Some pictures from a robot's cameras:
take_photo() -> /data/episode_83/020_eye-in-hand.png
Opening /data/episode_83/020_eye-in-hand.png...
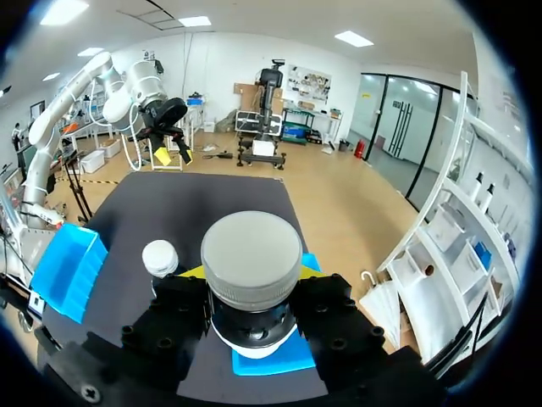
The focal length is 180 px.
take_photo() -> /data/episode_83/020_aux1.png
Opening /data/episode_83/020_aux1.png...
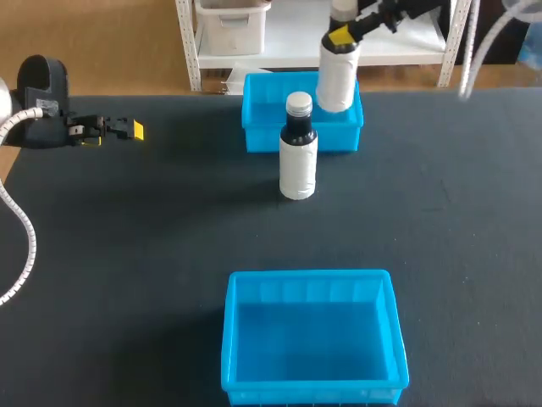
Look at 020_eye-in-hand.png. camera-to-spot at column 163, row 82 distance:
9.9 feet.
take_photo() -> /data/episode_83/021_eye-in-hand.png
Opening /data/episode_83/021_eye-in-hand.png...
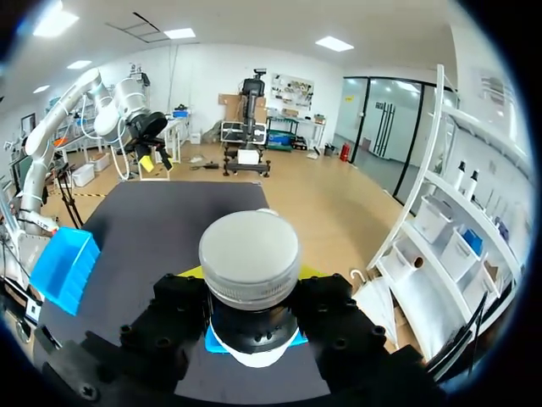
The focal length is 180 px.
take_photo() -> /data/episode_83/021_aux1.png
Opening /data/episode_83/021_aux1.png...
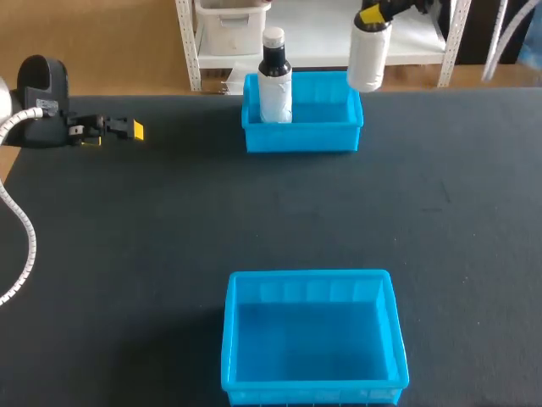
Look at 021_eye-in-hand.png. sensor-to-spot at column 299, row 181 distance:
8.8 feet.
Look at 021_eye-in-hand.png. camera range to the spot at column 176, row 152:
8.9 feet.
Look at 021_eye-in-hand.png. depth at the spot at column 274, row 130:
12.7 feet.
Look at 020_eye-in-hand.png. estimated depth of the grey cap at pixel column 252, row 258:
0.2 feet.
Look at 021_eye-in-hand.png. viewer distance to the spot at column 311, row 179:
9.1 feet.
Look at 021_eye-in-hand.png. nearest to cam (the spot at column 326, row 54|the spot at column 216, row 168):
The spot at column 216, row 168.
